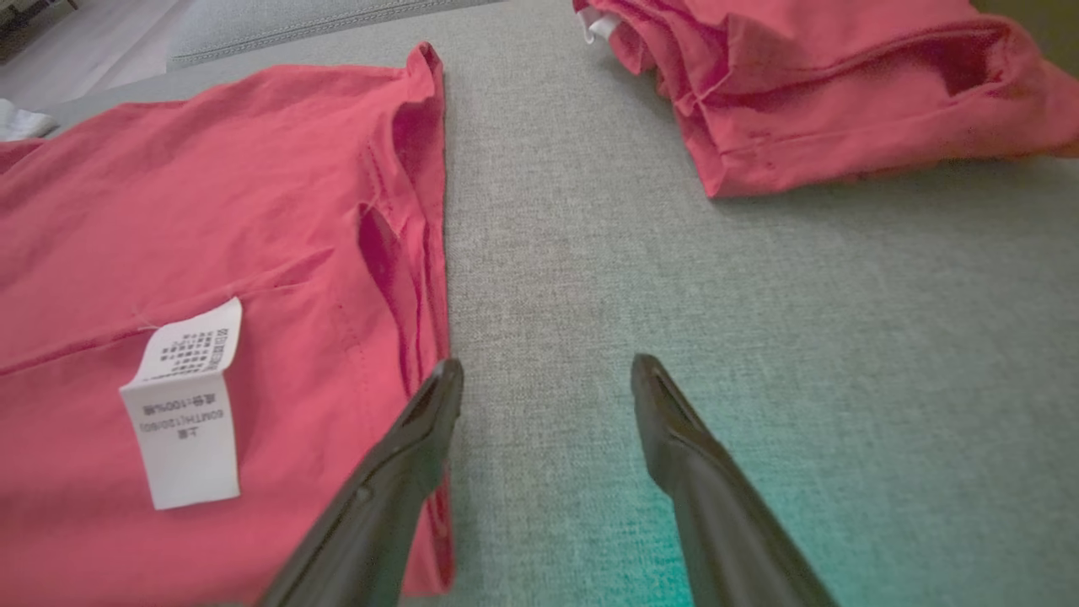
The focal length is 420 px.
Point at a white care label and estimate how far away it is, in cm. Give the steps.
Position in the image: (174, 394)
Edge pixels: (124, 402), (229, 404)
Apparent span = √((229 − 124)² + (404 − 402)²) = 105 px
Physical span ≈ 2.7 cm
Depth = focal length × physical span / apparent span = 420 × 2.7 / 105 = 10.8 cm
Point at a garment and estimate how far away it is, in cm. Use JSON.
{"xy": [253, 192], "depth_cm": 16.5}
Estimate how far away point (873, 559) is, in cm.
9.4
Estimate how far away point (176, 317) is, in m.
0.137
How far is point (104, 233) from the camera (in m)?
0.166
